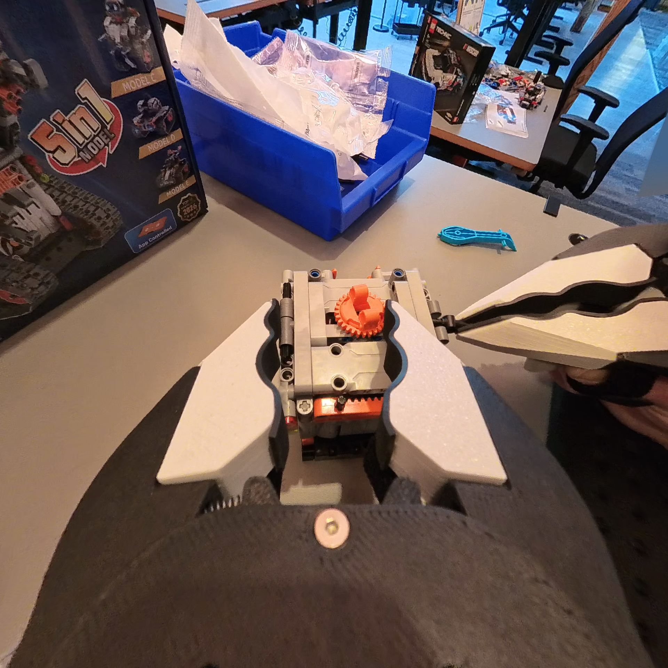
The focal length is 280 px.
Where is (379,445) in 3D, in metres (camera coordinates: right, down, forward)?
(0.014, 0.034, 0.085)

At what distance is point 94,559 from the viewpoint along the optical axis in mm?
49

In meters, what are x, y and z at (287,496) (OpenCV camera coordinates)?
(-0.032, 0.111, 0.191)

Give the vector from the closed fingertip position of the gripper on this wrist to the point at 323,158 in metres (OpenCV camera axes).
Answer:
(-0.009, -0.134, 0.087)

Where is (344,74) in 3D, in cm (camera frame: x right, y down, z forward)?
(1.3, -32.1, 34.7)

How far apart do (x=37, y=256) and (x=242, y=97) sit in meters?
0.220

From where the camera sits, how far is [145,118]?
22.2cm

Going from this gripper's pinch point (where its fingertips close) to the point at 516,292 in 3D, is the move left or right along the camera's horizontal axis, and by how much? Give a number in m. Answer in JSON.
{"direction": "right", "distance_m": 0.095}

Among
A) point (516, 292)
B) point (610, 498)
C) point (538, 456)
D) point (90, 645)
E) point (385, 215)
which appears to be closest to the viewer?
point (90, 645)

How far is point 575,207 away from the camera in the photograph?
209.3 centimetres

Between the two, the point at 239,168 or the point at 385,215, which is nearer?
the point at 239,168

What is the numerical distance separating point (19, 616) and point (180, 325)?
190 mm

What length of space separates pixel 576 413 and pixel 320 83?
1.322 feet

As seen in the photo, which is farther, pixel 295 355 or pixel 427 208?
pixel 427 208

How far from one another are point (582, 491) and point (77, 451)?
34.8 cm

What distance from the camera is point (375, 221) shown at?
35.2 centimetres

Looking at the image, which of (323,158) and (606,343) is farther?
(323,158)

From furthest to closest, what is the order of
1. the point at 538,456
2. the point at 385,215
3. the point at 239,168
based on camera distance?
the point at 385,215
the point at 239,168
the point at 538,456

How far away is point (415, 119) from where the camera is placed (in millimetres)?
355

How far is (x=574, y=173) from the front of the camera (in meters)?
1.543

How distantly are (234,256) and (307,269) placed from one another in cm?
7.9

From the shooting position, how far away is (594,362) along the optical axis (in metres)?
0.129

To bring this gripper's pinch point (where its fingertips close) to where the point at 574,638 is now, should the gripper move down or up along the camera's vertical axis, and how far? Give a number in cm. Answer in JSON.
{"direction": "down", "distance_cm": 5.7}

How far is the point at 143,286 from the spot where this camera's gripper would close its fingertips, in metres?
0.217

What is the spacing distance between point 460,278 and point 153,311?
0.316 m

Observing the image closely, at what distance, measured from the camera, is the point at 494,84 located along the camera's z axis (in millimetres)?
1604

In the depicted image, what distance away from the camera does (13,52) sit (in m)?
0.152
